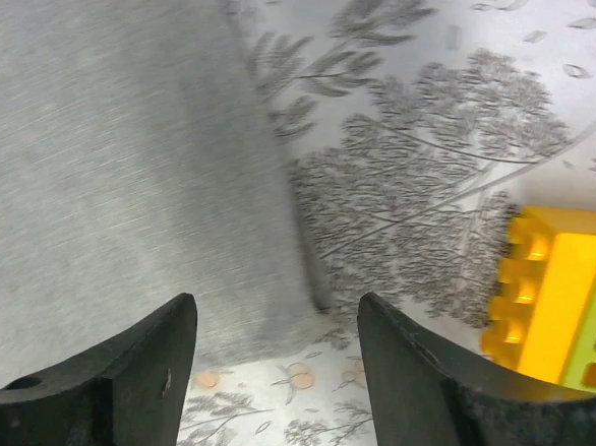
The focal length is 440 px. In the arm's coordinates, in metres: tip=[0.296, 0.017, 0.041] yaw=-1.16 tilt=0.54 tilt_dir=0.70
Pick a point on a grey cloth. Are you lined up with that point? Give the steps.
Grey cloth: at (66, 188)
Where the gripper would land: (293, 260)
Gap right in the picture ≈ -0.099 m
Gap up in the picture ≈ 0.029 m
Picture right, in the arm's axes = (cos(yaw), sin(yaw)) = (cos(-1.16), sin(-1.16)) = (0.399, -0.917)
Picture up, in the arm's axes = (-sin(yaw), cos(yaw)) = (0.917, 0.399)
Move = gap right × picture right + gap up × picture up = -0.099 × (0.399, -0.917) + 0.029 × (0.917, 0.399) = (-0.013, 0.102) m
Target = tip + move = (0.296, 0.017) + (-0.013, 0.102) = (0.283, 0.119) m
Length of the move = √((-0.013)² + 0.102²) = 0.103 m
Lined up (within 0.02 m)? 0.103 ≥ 0.02, so no
